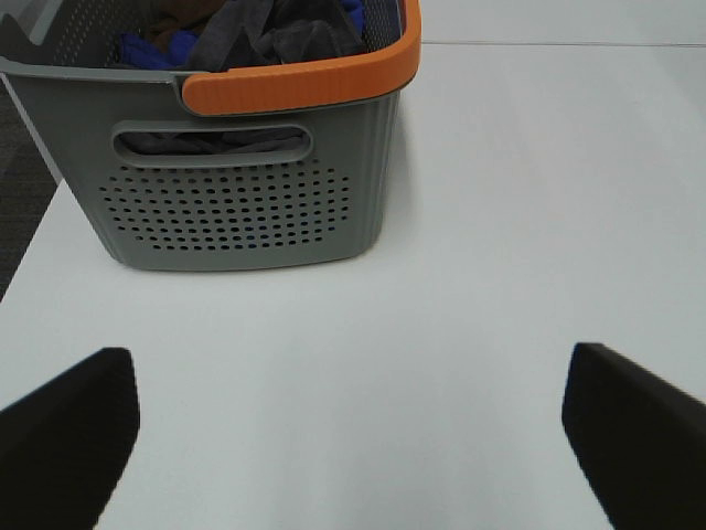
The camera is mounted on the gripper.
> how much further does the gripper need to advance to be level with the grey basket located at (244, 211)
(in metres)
Approximately 0.27 metres.
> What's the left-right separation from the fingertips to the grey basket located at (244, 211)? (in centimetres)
Left 7 centimetres.
